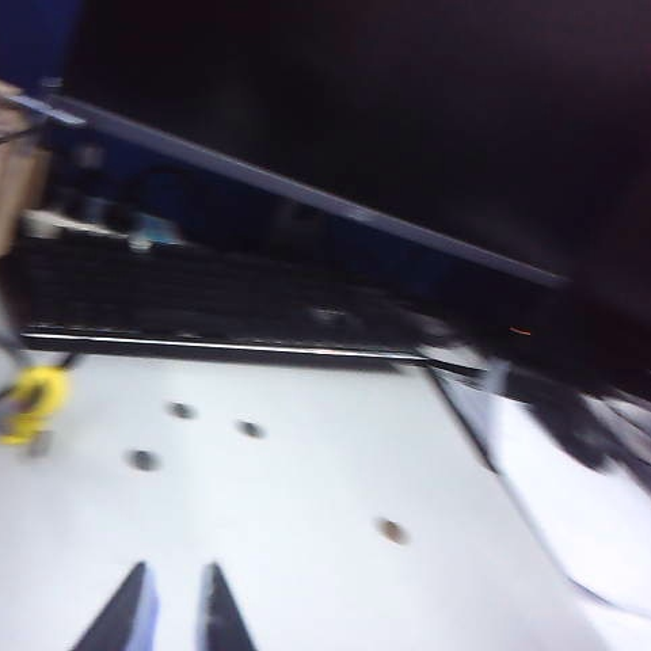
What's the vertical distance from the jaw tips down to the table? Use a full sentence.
The tool tip's height over the table is 18.7 centimeters.
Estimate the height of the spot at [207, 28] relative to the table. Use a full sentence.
Relative to the table, the height of the spot at [207, 28] is 23.4 centimeters.
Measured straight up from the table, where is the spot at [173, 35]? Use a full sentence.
Relative to the table, the height of the spot at [173, 35] is 22.0 centimeters.
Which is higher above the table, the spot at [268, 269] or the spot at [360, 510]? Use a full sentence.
Of the spot at [268, 269] and the spot at [360, 510], the spot at [268, 269] is higher.
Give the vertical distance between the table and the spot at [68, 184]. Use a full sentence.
The spot at [68, 184] is 6.5 centimeters above the table.
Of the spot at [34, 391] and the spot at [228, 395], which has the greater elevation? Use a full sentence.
Of the spot at [34, 391] and the spot at [228, 395], the spot at [34, 391] is higher.
